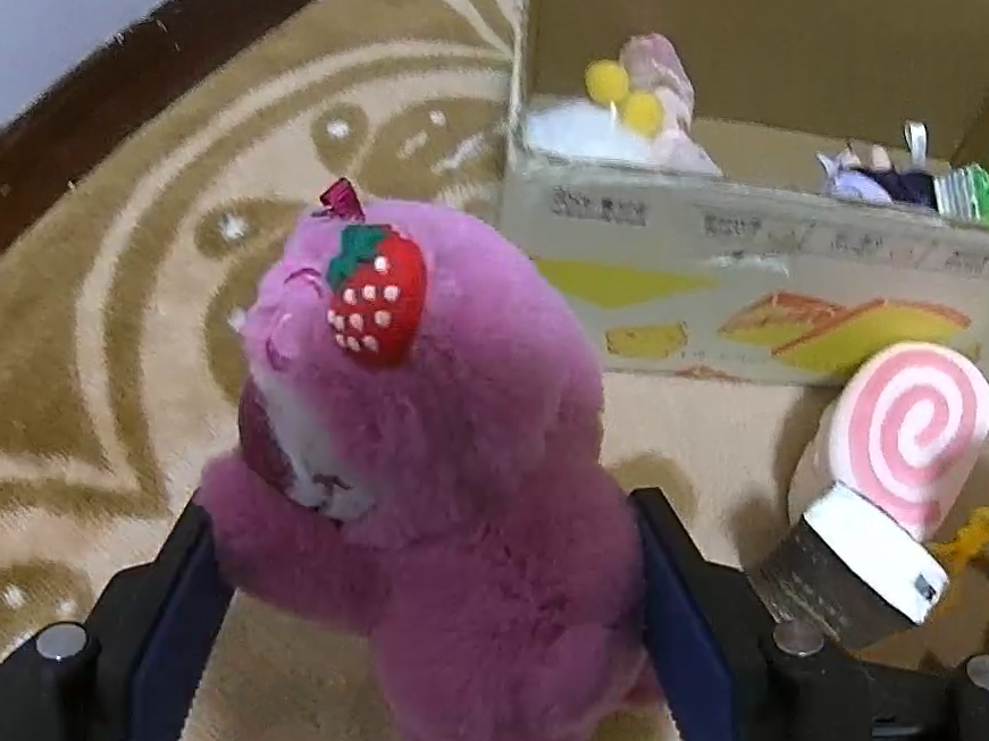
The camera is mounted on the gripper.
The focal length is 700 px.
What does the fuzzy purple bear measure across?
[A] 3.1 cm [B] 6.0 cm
B

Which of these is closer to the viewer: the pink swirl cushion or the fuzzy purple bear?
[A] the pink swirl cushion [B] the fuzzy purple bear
B

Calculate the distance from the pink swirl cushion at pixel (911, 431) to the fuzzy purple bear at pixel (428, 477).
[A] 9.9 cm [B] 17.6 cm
B

